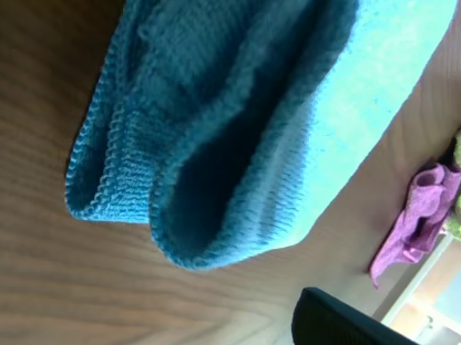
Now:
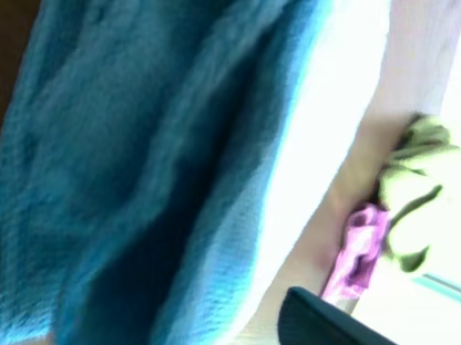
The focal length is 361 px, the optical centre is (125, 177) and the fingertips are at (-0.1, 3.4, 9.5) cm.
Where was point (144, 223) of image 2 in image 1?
[227, 119]
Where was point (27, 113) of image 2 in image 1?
[132, 32]
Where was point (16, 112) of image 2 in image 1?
[118, 33]
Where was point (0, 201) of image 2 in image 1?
[102, 110]
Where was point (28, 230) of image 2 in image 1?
[127, 126]
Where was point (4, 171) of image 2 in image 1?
[108, 84]
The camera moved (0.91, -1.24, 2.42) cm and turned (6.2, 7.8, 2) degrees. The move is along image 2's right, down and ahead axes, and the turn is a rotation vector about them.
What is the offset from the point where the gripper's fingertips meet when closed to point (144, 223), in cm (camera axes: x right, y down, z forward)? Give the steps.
Same point in image 1: (227, 119)
Lens distortion: small
Corrected for the turn = (227, 119) rotated by (-6.2, -7.8, -2) degrees = (173, 157)
Disparity in y = 157 - 223 = -66 px
Pixels from centre = 157 - 177 = -20 px
Depth = (focal length × move down - pixels from centre × move ahead) / disparity = (361 × (-1.24) - (-20) × 2.42) / (-66) = (-447.64 - (-48.4)) / (-66) = -399.24 / (-66) = 6.0 cm
Right of the camera = (x - centre x) × depth / focal length = (144 - 125) × 6.0 / 361 = 0.3 cm
Down from the camera = (y - centre y) × depth / focal length = (223 - 177) × 6.0 / 361 = 0.8 cm
Offset = (right, down, depth) - fingertips = (0.3, 0.8, 6.0) - (-0.1, 3.4, 9.5) = (0.4, -2.6, -3.5) cm
If I closed now, would that point be between the fingertips? no
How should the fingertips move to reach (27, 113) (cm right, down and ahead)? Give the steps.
Same point in image 1: (132, 32)
Lens distortion: small
Corrected for the turn = (132, 32) rotated by (-6.2, -7.8, -2) degrees = (79, 75)
Disparity in x = 79 - 27 = 52 px
Pixels from centre = 79 - 125 = -46 px
Depth = (focal length × move right - pixels from centre × move ahead) / disparity = (361 × 0.91 - (-46) × 2.42) / 52 = (328.51 - (-111.32)) / 52 = 439.83 / 52 = 8.5 cm
Right of the camera = (x - centre x) × depth / focal length = (27 - 125) × 8.5 / 361 = -2.3 cm
Down from the camera = (y - centre y) × depth / focal length = (113 - 177) × 8.5 / 361 = -1.5 cm
Offset = (right, down, depth) - fingertips = (-2.3, -1.5, 8.5) - (-0.1, 3.4, 9.5) = (-2.2, -4.9, -1.0) cm
If I closed now, would that point be between the fingertips? no
